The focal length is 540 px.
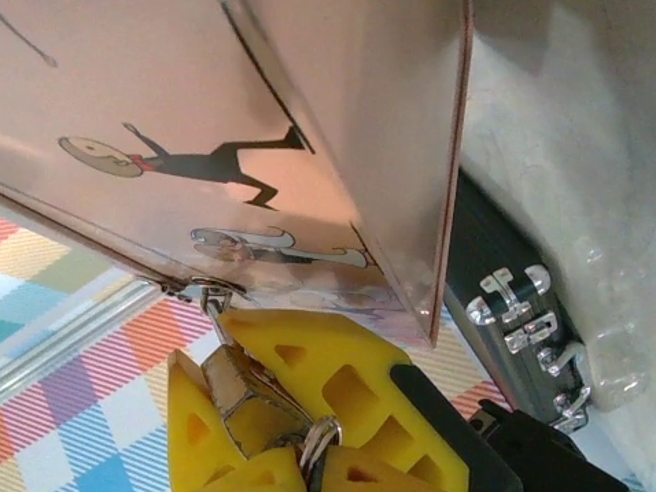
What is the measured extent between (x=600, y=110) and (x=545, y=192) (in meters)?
0.113

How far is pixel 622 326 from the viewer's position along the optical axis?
1.148 ft

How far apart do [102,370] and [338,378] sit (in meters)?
0.830

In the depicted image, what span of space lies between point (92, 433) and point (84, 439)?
0.016m

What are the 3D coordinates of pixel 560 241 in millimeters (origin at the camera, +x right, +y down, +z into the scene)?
(155, -2, 366)

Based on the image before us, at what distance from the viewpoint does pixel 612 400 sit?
0.475 m

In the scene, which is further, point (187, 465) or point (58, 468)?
point (58, 468)

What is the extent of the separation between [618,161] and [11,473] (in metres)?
0.944

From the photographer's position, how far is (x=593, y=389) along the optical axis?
520mm

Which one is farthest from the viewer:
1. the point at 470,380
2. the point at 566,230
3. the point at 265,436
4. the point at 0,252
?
the point at 470,380

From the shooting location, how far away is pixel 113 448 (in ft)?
2.574

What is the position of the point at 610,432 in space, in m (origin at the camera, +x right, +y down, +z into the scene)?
(0.293, 0.194, 0.559)

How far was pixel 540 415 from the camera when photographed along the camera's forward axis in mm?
521

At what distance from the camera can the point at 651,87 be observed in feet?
0.633

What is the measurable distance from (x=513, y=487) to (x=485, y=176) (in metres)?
0.360

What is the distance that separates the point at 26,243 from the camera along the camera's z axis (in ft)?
2.053

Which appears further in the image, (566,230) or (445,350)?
(445,350)

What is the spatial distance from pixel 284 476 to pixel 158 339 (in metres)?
0.802

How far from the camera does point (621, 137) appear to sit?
22.8 cm

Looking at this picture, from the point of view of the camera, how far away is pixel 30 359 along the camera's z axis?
83.7 centimetres

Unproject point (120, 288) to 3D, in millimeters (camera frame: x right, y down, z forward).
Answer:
(-319, 65, 810)

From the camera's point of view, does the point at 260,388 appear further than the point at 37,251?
No

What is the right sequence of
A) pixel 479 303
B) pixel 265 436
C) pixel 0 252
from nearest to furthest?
pixel 265 436 → pixel 479 303 → pixel 0 252
